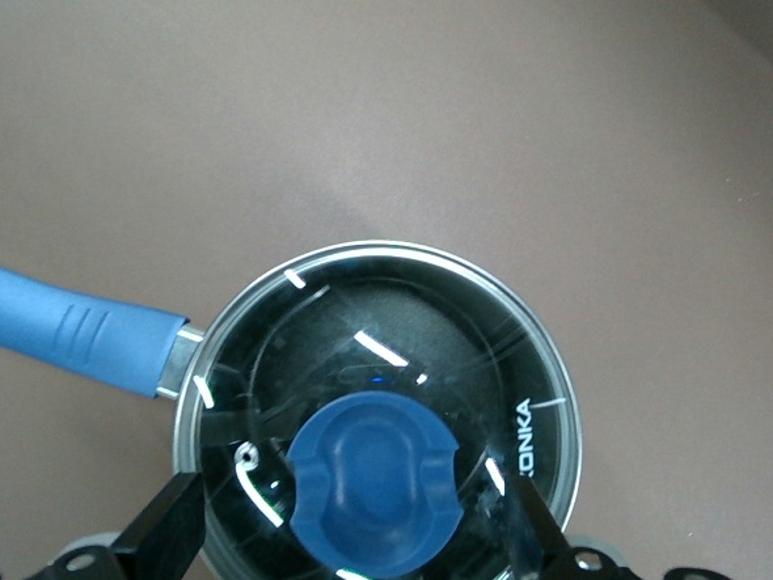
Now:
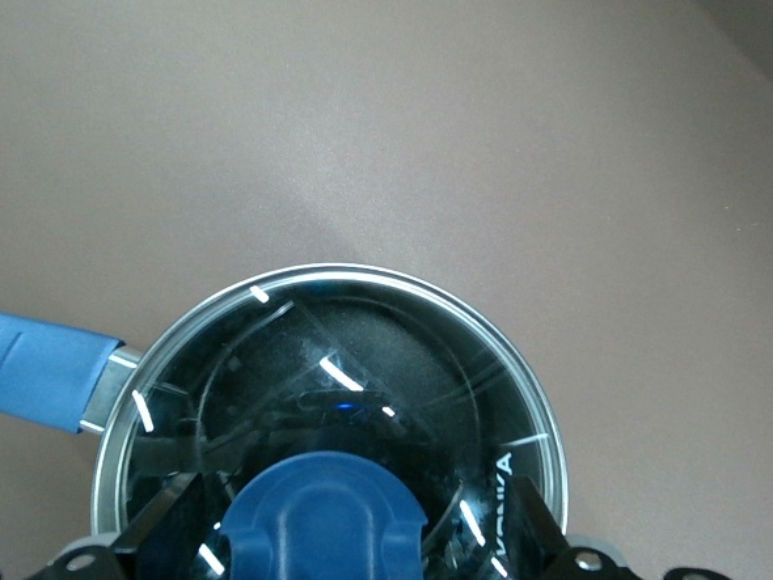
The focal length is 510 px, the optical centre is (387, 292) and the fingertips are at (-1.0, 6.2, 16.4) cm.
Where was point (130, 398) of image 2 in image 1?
[198, 369]
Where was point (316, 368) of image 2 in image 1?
[352, 342]
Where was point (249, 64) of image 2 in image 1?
[280, 73]
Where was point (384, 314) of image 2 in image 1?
[411, 292]
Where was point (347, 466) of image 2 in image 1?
[390, 403]
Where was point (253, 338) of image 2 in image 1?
[294, 319]
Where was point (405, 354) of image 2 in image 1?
[432, 327]
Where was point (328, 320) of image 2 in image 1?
[361, 299]
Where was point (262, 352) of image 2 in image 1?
[304, 330]
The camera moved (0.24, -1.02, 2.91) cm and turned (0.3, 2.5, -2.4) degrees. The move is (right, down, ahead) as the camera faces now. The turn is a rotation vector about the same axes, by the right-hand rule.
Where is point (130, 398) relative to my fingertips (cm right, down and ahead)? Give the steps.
In image 1: (198, 369)
Lens distortion: small
With the camera's turn undone = (198, 369) rotated by (-0.3, -2.5, 2.4) degrees = (169, 365)
Parallax in x = 169 - 130 = 39 px
Pixels from centre = 169 - 387 = -218 px
Depth = (focal length × move right - pixels from centre × move ahead) / parallax = (510 × 0.24 - (-218) × 2.91) / 39 = (122.4 - (-634.38)) / 39 = 756.78 / 39 = 19.4 cm
Right of the camera = (x - centre x) × depth / focal length = (130 - 387) × 19.4 / 510 = -9.8 cm
Down from the camera = (y - centre y) × depth / focal length = (398 - 292) × 19.4 / 510 = 4.0 cm
From the fingertips = (right, down, depth) - fingertips = (-9.8, 4.0, 19.4) - (-1.0, 6.2, 16.4) = (-8.8, -2.2, 3.0) cm
Would the fingertips close on that exact spot? no
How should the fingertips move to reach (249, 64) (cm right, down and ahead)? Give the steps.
In image 1: (280, 73)
Lens distortion: small
With the camera's turn undone = (280, 73) rotated by (-0.3, -2.5, 2.4) degrees = (266, 69)
Parallax in x = 266 - 249 = 17 px
Pixels from centre = 266 - 387 = -121 px
Depth = (focal length × move right - pixels from centre × move ahead) / parallax = (510 × 0.24 - (-121) × 2.91) / 17 = (122.4 - (-352.11)) / 17 = 474.51 / 17 = 27.9 cm
Right of the camera = (x - centre x) × depth / focal length = (249 - 387) × 27.9 / 510 = -7.5 cm
Down from the camera = (y - centre y) × depth / focal length = (64 - 292) × 27.9 / 510 = -12.5 cm
From the fingertips = (right, down, depth) - fingertips = (-7.5, -12.5, 27.9) - (-1.0, 6.2, 16.4) = (-6.5, -18.7, 11.5) cm
Would the fingertips close on that exact spot? no
